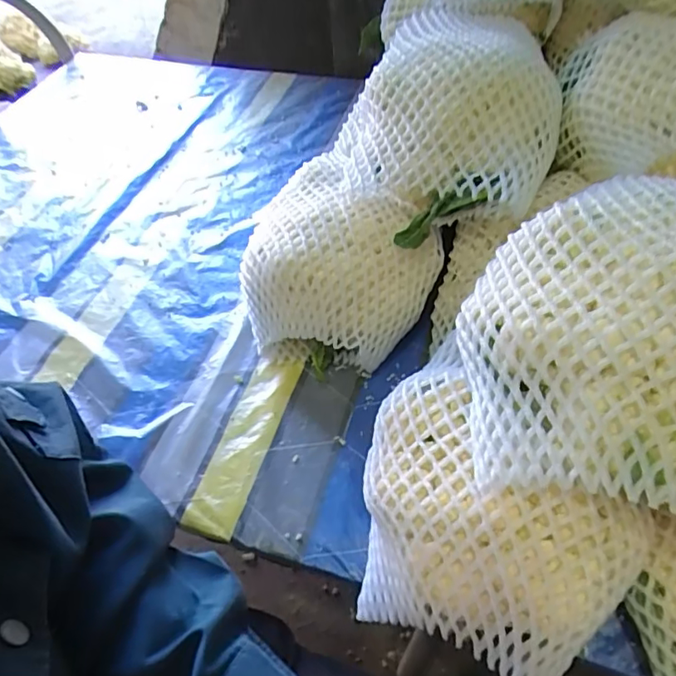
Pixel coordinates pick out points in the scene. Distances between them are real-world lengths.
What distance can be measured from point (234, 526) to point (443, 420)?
0.20 meters

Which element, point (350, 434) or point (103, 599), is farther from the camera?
point (350, 434)

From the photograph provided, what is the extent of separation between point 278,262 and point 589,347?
0.919 ft

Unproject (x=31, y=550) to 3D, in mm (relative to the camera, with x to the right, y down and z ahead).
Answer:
(-144, 100, 254)

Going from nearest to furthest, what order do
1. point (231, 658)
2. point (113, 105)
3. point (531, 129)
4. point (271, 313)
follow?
point (231, 658), point (531, 129), point (271, 313), point (113, 105)

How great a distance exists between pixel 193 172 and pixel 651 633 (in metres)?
0.70

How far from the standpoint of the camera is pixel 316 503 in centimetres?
45.6

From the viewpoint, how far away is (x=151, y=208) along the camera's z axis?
2.318 feet

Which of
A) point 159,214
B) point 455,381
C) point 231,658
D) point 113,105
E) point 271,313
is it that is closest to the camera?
point 231,658

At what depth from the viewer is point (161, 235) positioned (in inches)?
26.55

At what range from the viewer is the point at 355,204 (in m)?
0.49

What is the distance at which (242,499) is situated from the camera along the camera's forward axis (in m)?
0.46

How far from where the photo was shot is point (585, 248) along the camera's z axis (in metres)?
0.33

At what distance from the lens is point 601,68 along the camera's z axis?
45.7 cm

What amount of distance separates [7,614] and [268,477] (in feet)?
0.83

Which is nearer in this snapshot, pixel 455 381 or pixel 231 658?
pixel 231 658

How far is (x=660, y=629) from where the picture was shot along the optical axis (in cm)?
33.0

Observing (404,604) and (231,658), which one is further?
(404,604)

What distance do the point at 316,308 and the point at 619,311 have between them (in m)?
0.26

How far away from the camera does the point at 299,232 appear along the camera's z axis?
0.49 metres

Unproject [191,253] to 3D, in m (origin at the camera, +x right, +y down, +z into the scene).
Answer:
(-0.178, -0.102, 0.652)

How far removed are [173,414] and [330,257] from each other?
212 millimetres

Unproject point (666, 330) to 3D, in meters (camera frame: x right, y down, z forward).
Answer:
(0.176, -0.004, 0.289)
